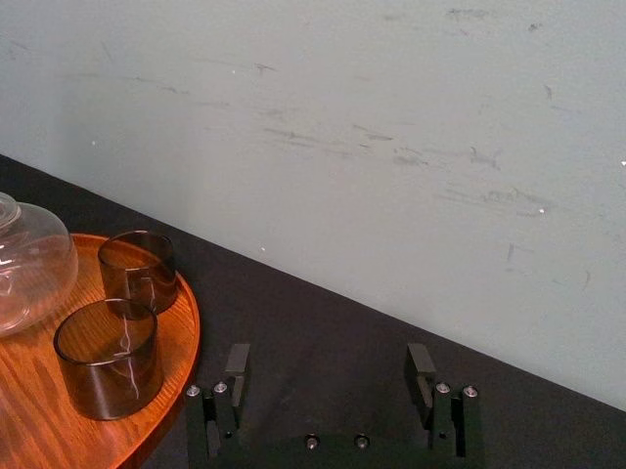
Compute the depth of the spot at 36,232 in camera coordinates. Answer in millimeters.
Depth: 331 millimeters.
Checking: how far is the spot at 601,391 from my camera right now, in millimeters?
Roughly 350 millimeters.
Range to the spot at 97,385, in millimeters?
Its depth is about 251 millimeters.
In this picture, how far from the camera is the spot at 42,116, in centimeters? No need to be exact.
Its depth is about 57 centimeters.
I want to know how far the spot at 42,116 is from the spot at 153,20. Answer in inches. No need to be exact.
I get 11 inches.
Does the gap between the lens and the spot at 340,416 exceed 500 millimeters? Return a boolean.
False
